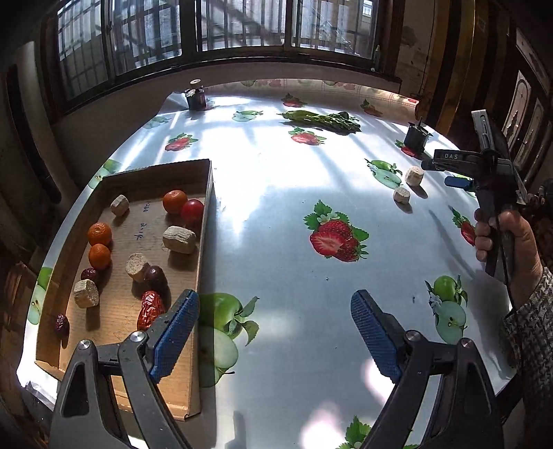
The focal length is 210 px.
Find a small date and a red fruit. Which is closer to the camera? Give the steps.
Small date: pixel (152, 304), depth ≈ 15.5 cm
Red fruit: pixel (325, 242), depth ≈ 23.7 cm
Depths: 15.5 < 23.7
Closer: small date
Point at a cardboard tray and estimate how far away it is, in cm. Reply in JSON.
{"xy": [137, 231], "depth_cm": 23.4}
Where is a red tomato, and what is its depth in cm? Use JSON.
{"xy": [193, 209], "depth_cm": 22.9}
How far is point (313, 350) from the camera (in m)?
0.162
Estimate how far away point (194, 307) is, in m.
0.107
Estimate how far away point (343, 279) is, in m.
0.207
